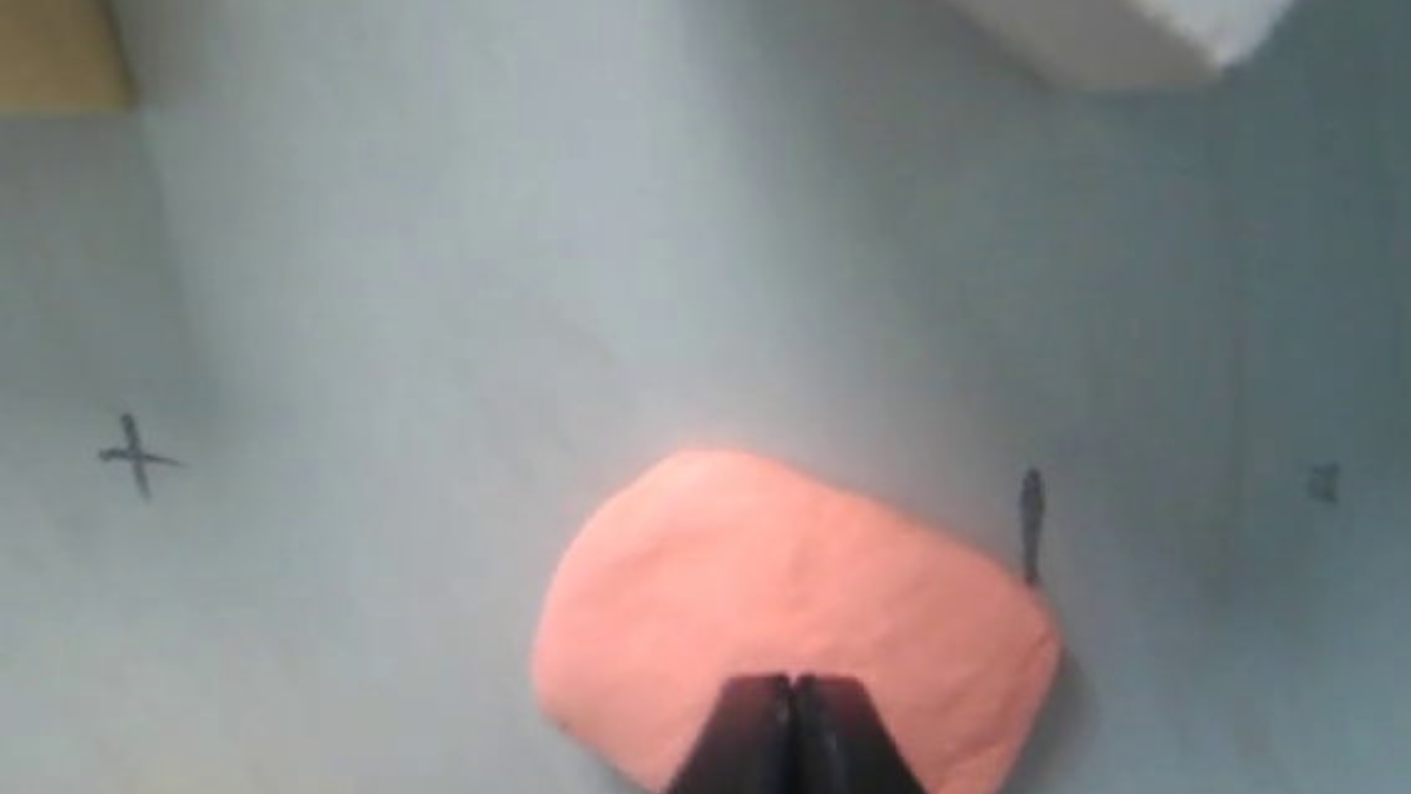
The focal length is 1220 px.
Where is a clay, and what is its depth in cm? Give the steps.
Position in the image: (732, 566)
Opposite edges: (560, 567), (1020, 743)
Apparent span = √((1020 - 560)² + (743 - 567)²) = 493 px
True span ≈ 5.4 cm
Distance from the camera = focal length × true span / apparent span = 1220 × 5.4 / 493 = 13.4 cm
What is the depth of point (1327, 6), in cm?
12.3
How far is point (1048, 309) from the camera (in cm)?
13.2
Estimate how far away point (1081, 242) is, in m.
0.130
